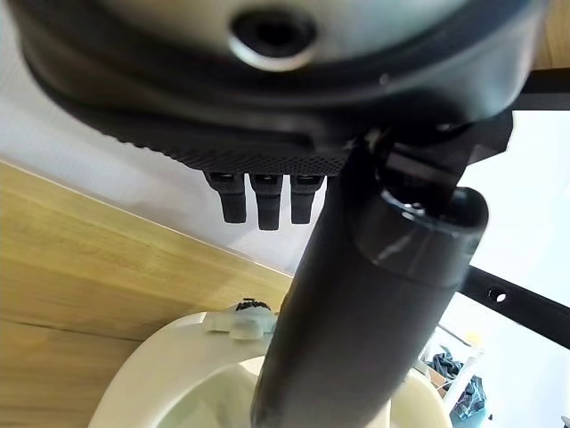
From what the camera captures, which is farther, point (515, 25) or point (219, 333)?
point (219, 333)

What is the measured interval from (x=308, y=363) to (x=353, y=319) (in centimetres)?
2.0

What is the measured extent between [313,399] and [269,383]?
15 millimetres

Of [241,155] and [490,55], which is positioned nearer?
[490,55]

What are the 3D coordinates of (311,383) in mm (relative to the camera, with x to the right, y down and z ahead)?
(4, 43, 73)

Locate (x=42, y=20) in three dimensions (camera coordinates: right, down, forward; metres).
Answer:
(-0.038, -0.030, 0.038)

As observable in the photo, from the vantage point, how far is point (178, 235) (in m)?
0.160

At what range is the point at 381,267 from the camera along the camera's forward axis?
5.5 cm

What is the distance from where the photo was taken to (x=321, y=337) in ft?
0.217

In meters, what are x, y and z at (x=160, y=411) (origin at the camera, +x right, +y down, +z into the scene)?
(-0.051, 0.069, 0.099)

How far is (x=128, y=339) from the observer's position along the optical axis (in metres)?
0.156

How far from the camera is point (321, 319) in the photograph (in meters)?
0.065

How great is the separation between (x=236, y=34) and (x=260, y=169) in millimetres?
44

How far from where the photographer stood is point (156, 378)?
0.395ft

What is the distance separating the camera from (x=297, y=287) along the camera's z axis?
73 mm

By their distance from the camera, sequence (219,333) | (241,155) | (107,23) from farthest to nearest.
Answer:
(219,333), (241,155), (107,23)

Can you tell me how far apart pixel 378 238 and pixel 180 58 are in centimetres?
4.7

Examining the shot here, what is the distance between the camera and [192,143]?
0.057 meters

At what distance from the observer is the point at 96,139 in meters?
0.150

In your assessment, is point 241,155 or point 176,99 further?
point 241,155

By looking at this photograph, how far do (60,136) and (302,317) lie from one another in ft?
0.528

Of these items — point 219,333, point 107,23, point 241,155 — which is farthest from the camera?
point 219,333
